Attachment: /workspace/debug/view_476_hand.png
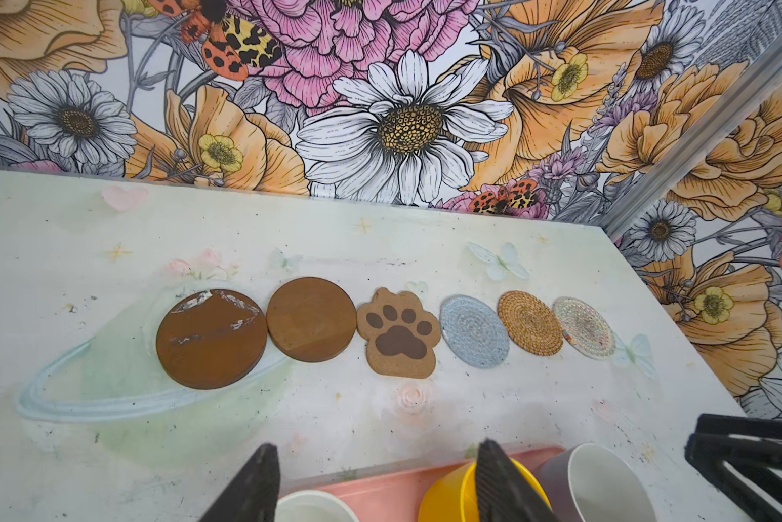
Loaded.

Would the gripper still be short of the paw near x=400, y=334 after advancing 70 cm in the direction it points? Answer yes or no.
No.
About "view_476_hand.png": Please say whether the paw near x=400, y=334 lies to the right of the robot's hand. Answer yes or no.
Yes.
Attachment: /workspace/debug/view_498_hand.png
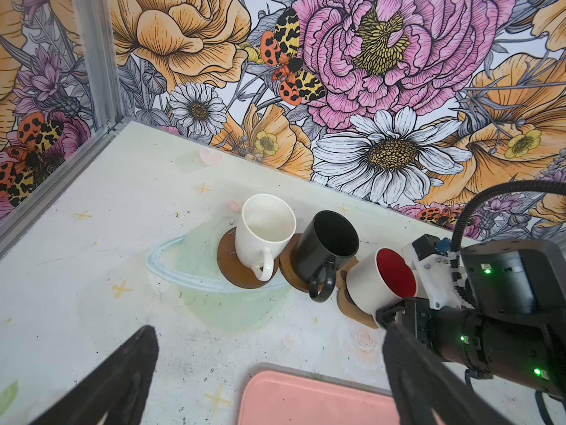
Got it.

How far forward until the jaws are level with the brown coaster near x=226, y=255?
27 cm.
